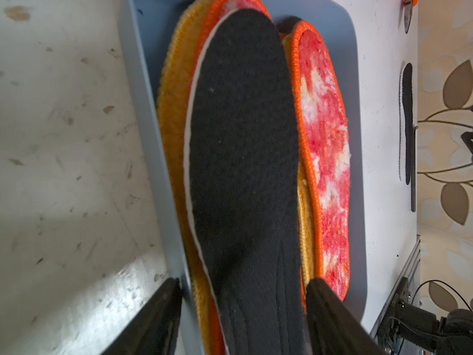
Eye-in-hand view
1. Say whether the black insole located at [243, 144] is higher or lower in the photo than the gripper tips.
higher
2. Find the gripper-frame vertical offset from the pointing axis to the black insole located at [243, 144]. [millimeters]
53 up
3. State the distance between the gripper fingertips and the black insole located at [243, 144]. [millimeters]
60
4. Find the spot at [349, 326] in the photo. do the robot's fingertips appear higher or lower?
higher
